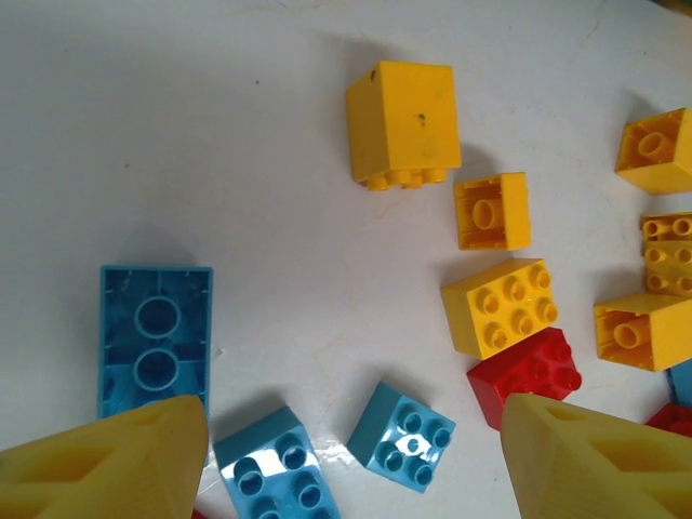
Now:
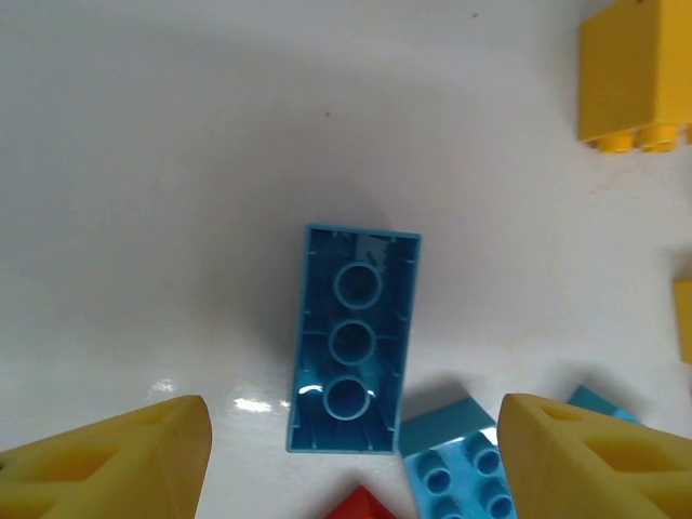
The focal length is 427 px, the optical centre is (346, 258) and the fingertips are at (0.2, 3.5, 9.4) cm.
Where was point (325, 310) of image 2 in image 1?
[128, 342]
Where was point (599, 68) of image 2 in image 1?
[358, 126]
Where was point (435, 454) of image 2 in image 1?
[250, 460]
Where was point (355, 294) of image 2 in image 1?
[157, 325]
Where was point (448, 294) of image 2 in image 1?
[255, 317]
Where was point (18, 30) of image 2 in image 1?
out of view
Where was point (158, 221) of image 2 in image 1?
out of view
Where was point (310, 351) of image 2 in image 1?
[120, 382]
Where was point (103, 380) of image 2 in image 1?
out of view
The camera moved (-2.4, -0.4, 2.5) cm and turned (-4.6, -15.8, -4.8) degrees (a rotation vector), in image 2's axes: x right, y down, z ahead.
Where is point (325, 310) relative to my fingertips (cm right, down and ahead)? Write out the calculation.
In image 1: (128, 342)
Lens distortion: small
Corrected for the turn = (128, 342) rotated by (4.6, 15.8, 4.8) degrees = (258, 289)
Parallax in x = 258 - 325 = -67 px
Pixels from centre = 258 - 346 = -88 px
Depth = (focal length · move right - pixels from centre · move ahead) / parallax = (427 · (-2.4) - (-88) · 2.5) / (-67) = (-1024.8 - (-220)) / (-67) = -804.8 / (-67) = 12.0 cm
Right of the camera = (x - centre x) · depth / focal length = (325 - 346) · 12.0 / 427 = -0.6 cm
Down from the camera = (y - centre y) · depth / focal length = (310 - 258) · 12.0 / 427 = 1.5 cm
Offset = (right, down, depth) - fingertips = (-0.6, 1.5, 12.0) - (0.2, 3.5, 9.4) = (-0.8, -2.0, 2.6) cm
Between the fingers? no
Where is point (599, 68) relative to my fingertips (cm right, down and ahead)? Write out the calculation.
In image 1: (358, 126)
Lens distortion: small
Corrected for the turn = (358, 126) rotated by (4.6, 15.8, 4.8) degrees = (496, 86)
Parallax in x = 496 - 599 = -103 px
Pixels from centre = 496 - 346 = 150 px
Depth = (focal length · move right - pixels from centre · move ahead) / parallax = (427 · (-2.4) - 150 · 2.5) / (-103) = (-1024.8 - 375) / (-103) = -1399.8 / (-103) = 13.6 cm
Right of the camera ≈ 8.2 cm
Down from the camera ≈ -6.2 cm
Offset = (right, down, depth) - fingertips = (8.2, -6.2, 13.6) - (0.2, 3.5, 9.4) = (8.0, -9.7, 4.2) cm
Between the fingers? no
